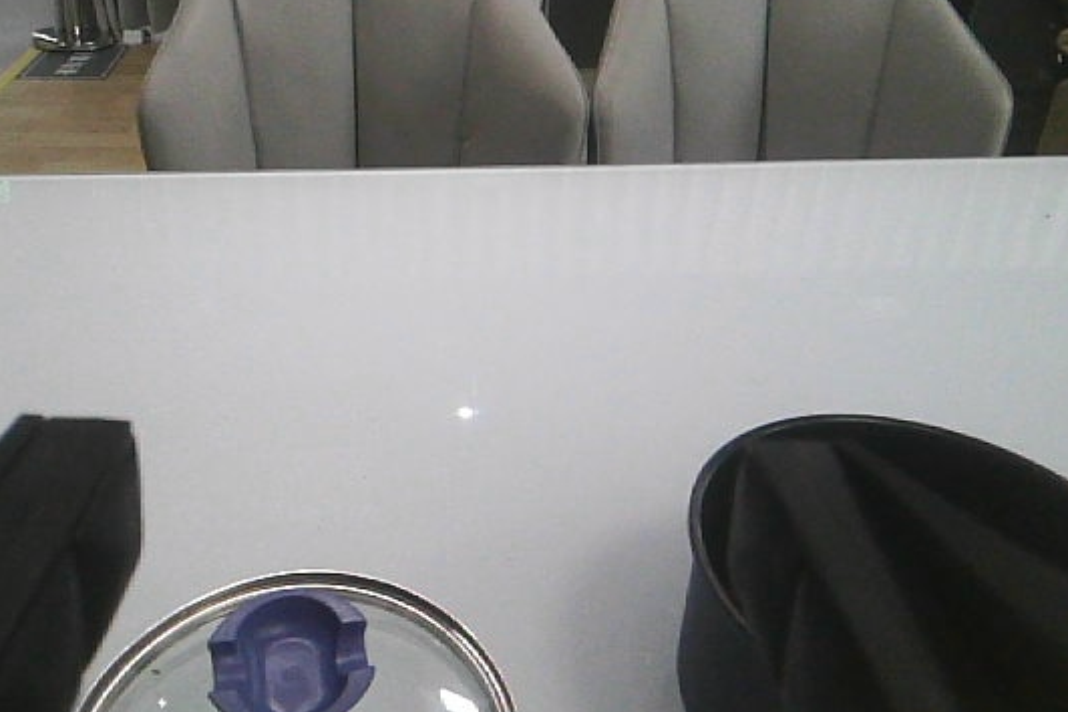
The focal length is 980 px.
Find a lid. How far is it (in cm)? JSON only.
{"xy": [300, 680], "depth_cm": 34.7}
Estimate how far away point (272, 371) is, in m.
0.61
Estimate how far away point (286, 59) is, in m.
1.11
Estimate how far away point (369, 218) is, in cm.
81.0
